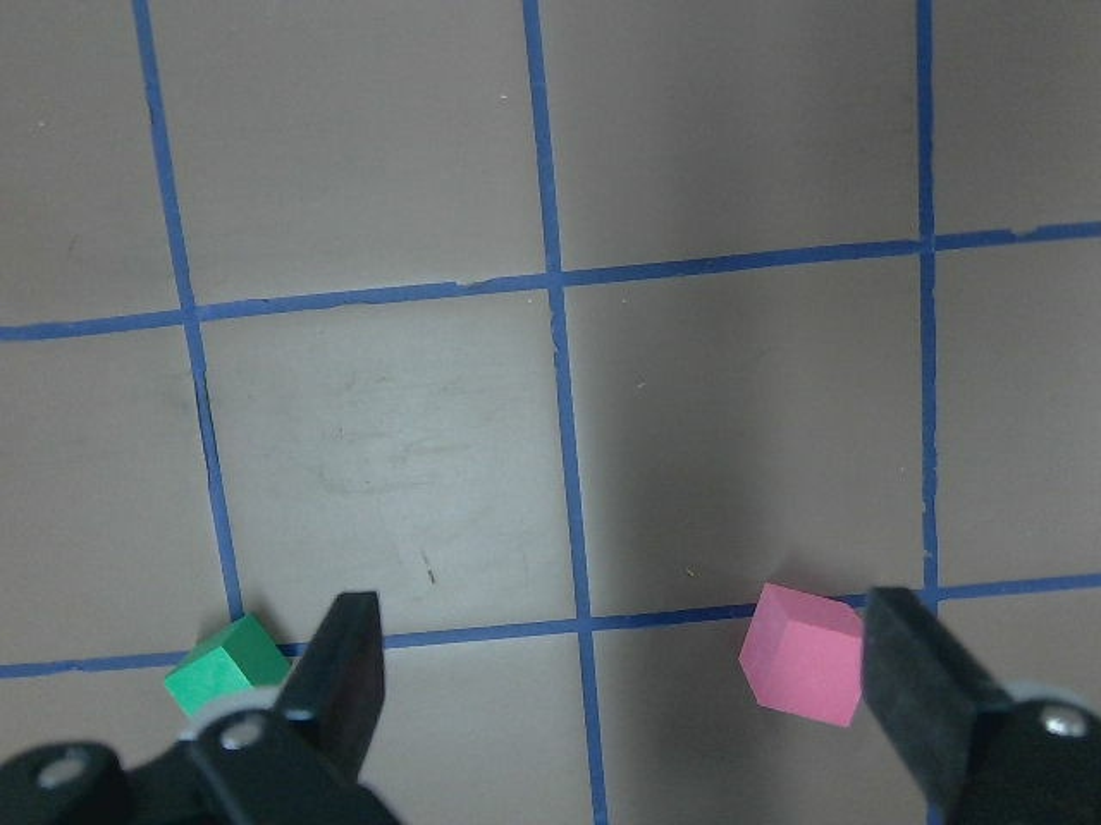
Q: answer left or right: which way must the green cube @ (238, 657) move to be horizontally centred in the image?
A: right
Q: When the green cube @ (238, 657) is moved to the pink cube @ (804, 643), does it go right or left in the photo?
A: right
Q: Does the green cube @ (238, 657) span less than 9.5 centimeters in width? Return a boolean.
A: true
